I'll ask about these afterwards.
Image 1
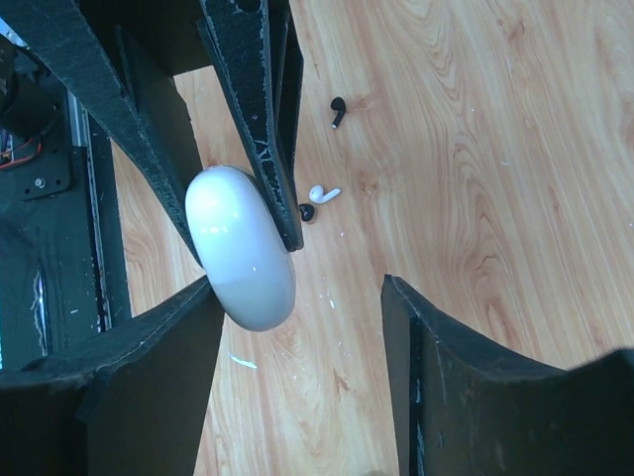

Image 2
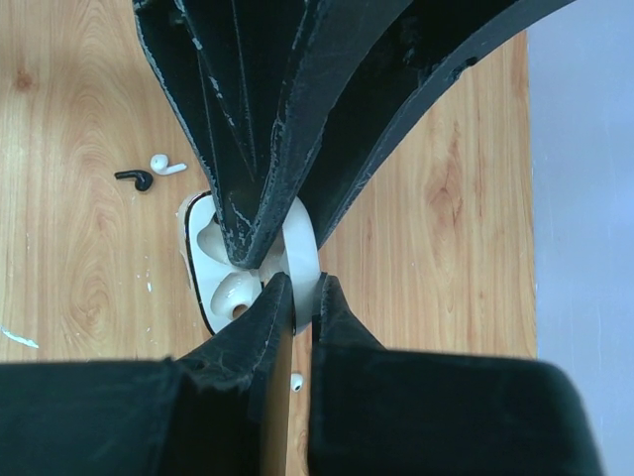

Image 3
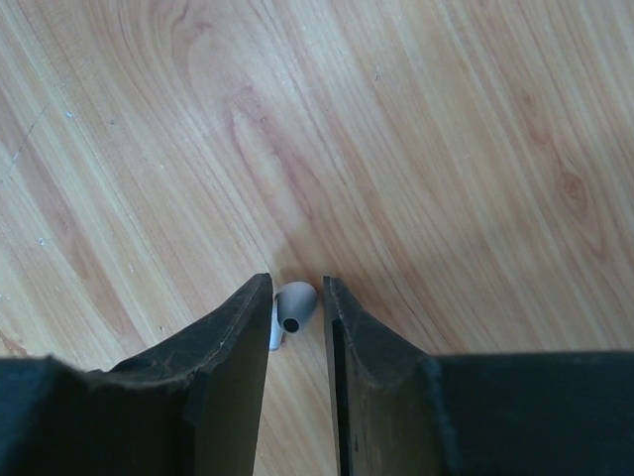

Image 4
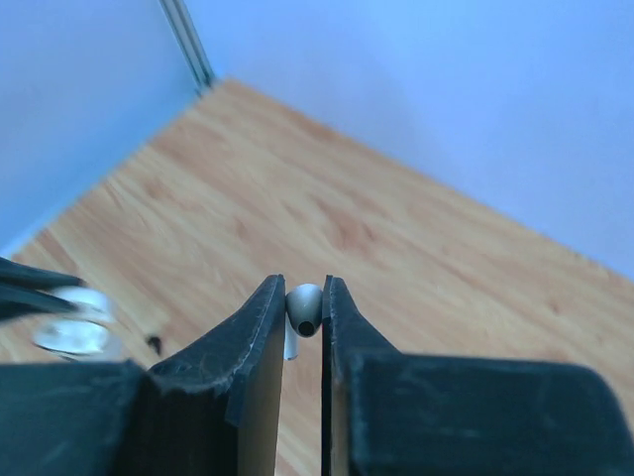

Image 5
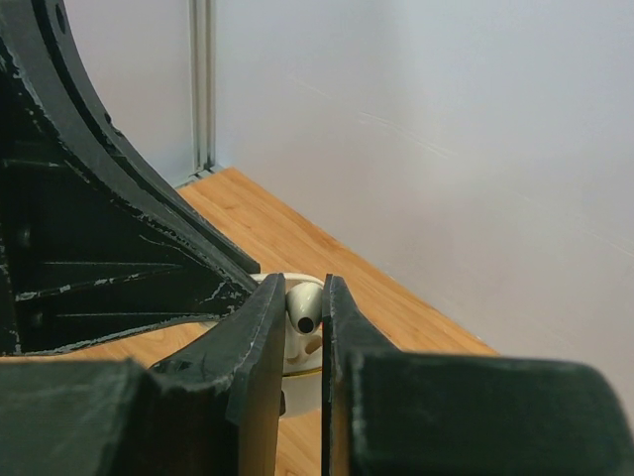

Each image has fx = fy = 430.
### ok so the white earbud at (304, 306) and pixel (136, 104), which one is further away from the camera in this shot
pixel (136, 104)

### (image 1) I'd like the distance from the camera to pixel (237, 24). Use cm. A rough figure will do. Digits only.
11

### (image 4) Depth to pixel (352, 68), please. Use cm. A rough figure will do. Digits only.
59

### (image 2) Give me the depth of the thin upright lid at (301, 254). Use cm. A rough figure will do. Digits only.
13

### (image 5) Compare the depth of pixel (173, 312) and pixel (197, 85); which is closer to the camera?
pixel (173, 312)

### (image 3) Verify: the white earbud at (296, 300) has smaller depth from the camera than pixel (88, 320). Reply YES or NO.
YES.

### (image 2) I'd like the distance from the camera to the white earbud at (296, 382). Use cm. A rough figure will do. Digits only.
3

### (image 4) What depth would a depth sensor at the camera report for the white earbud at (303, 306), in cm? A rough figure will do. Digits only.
11

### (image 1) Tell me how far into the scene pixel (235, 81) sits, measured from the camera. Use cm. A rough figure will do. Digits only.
11

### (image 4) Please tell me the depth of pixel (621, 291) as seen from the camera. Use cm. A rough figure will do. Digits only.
53

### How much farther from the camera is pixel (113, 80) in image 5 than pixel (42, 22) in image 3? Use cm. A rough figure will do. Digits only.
49

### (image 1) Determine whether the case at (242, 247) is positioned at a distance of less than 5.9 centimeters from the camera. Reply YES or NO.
NO.

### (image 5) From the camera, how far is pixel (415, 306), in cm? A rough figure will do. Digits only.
66

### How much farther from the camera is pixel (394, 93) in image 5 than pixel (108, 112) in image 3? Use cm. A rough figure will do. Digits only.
39

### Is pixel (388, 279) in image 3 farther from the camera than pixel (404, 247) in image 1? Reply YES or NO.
NO.

